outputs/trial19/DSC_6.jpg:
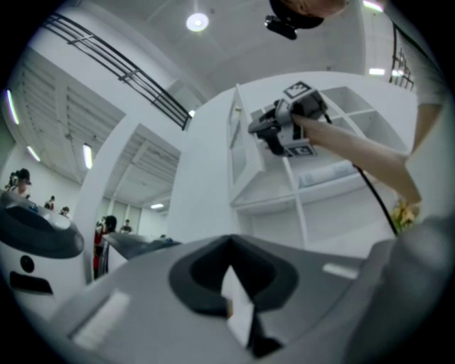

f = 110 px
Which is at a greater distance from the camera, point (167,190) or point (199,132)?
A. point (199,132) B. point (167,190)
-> B
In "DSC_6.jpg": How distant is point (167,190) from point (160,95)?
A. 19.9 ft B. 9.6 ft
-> B
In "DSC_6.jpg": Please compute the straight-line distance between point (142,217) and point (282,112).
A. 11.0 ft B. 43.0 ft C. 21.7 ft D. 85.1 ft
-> C
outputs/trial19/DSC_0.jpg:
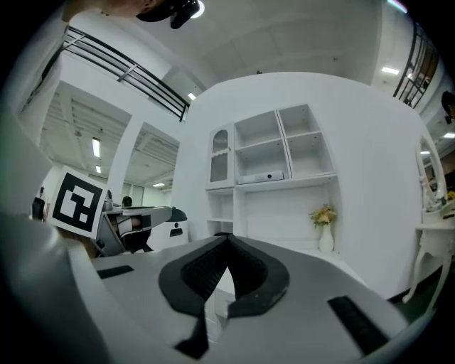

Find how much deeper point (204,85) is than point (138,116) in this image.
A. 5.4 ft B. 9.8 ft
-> A
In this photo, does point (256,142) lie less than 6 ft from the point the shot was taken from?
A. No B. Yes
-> B
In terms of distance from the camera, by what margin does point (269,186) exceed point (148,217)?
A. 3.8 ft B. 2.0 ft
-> B
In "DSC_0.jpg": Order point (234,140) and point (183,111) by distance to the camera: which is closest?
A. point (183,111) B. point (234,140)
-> B
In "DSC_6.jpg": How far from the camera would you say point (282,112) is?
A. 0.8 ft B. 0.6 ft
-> B
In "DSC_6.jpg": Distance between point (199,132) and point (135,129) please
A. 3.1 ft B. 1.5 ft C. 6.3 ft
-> A
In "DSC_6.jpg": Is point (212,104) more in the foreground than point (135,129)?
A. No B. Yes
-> A
